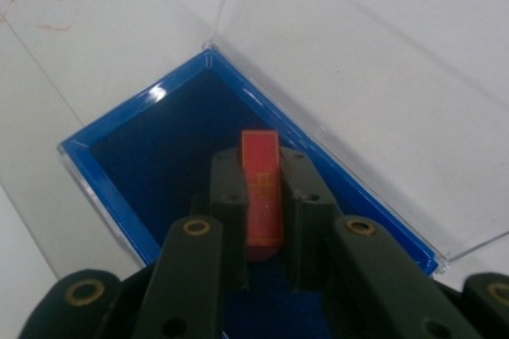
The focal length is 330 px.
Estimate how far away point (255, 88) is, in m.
0.147
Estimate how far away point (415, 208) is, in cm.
14.4
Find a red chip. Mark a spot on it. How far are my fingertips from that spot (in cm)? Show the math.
Where the fingertips would meet: pixel (254, 176), depth ~ 11.2 cm
Red chip: pixel (261, 195), depth ~ 9.1 cm
Forward = object depth - fingertip depth = 9.1 - 11.2 = -2.1 cm
Right of the fingertips ~ 0.0 cm
Down from the fingertips ~ 0.4 cm
Total distance = sqrt(forward**2 + right**2 + down**2) = sqrt((-2.1)**2 + 0.0**2 + 0.4**2) = 2.1 cm
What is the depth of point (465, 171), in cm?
15.0
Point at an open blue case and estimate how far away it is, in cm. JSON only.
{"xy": [106, 174], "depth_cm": 13.3}
